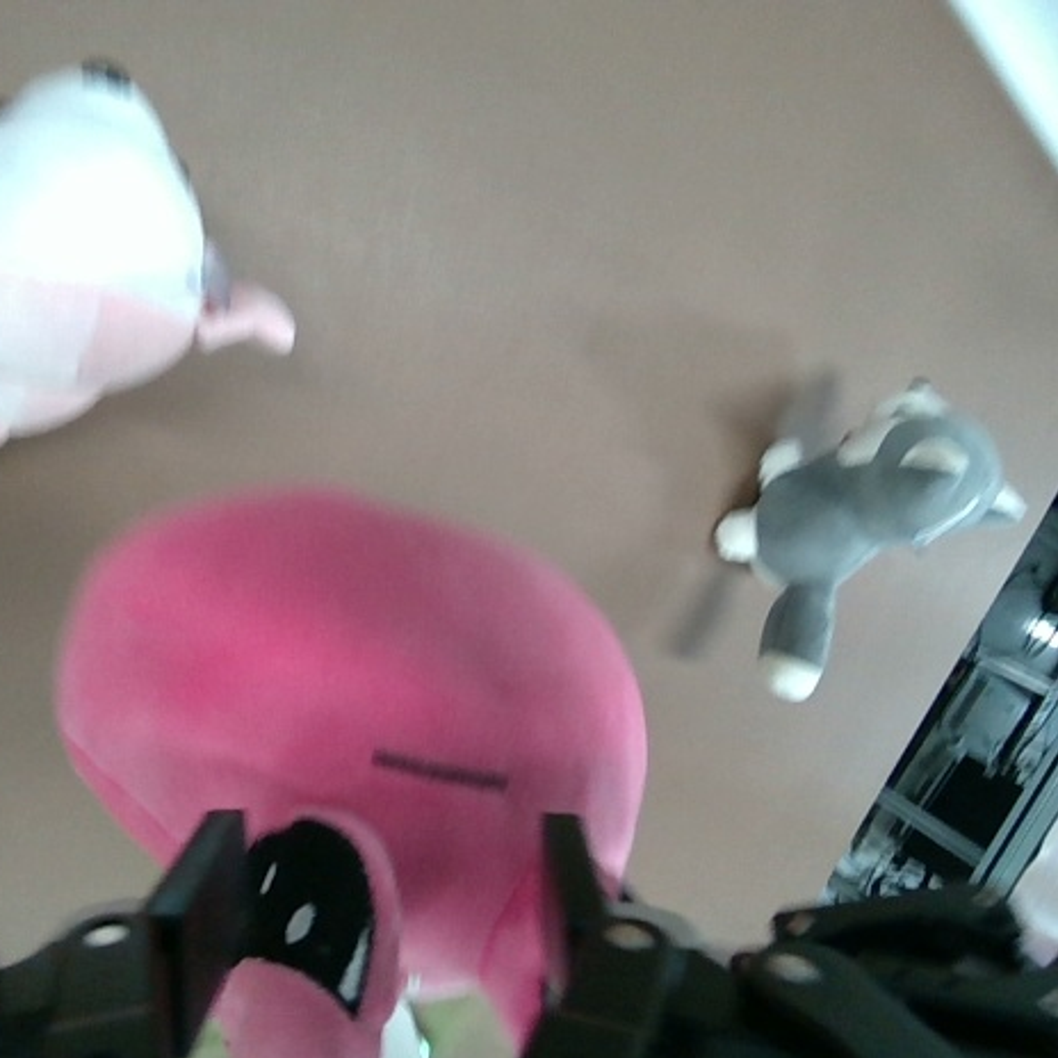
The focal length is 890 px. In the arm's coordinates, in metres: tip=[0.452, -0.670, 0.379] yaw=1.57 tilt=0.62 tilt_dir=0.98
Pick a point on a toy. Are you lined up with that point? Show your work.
Toy: pixel (372, 685)
Going straight down, the gripper lands at: (368, 859)
Gap right in the image ≈ 0.012 m
Gap up in the image ≈ 0.025 m
Image right, in the arm's axes = (cos(yaw), sin(yaw)) = (cos(1.57), sin(1.57)) = (0.001, 1.000)
Image up, in the arm's axes = (-sin(yaw), cos(yaw)) = (-1.000, 0.001)
Move = gap right * image right + gap up * image up = 0.012 * (0.001, 1.000) + 0.025 * (-1.000, 0.001) = (-0.025, 0.012) m
Target = tip + move = (0.452, -0.670) + (-0.025, 0.012) = (0.427, -0.658) m
Distance to move = sqrt((-0.025)^2 + 0.012^2) = 0.028 m
Lined up (within 0.02 m)? 0.028 >= 0.02, so no
